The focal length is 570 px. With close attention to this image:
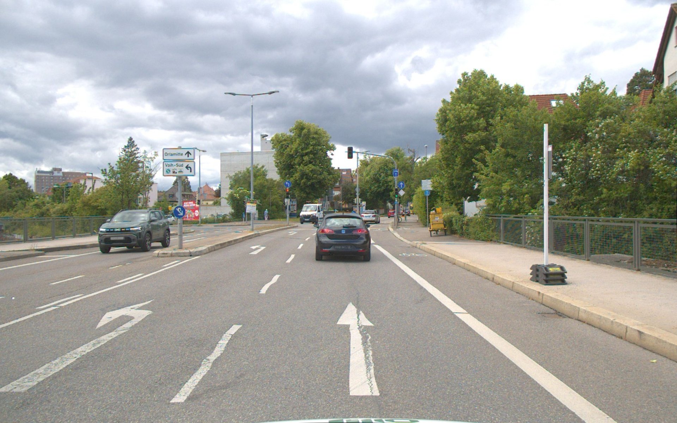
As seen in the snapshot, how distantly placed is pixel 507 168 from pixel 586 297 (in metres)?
15.2

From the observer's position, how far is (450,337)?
7.14 m

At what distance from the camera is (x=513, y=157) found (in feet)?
88.7

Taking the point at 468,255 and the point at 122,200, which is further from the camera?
the point at 122,200

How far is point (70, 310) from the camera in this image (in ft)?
29.3

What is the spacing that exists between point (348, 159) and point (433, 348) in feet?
141

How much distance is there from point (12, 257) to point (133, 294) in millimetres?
12561

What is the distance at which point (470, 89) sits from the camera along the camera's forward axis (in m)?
28.6

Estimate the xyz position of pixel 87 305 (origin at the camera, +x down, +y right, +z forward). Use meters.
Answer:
(1.53, -4.22, 9.39)

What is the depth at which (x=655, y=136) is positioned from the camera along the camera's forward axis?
63.6ft

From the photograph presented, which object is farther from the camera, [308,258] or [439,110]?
[439,110]

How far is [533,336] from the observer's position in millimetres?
7340

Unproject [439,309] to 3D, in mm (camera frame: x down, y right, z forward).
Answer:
(1553, 1537, 9148)

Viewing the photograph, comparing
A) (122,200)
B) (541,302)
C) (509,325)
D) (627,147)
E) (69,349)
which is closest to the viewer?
(69,349)

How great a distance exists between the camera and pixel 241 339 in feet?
22.8

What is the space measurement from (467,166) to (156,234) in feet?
48.3

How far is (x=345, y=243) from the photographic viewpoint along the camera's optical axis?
1673 cm

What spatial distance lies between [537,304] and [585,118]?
545 inches

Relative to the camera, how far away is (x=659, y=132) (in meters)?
19.6

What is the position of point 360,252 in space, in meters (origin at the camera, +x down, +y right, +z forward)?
(1.23, 0.47, 16.42)

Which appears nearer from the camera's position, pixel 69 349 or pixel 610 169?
pixel 69 349

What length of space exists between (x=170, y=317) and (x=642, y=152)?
17.1 metres

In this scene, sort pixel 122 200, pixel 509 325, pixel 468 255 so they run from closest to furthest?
pixel 509 325 → pixel 468 255 → pixel 122 200
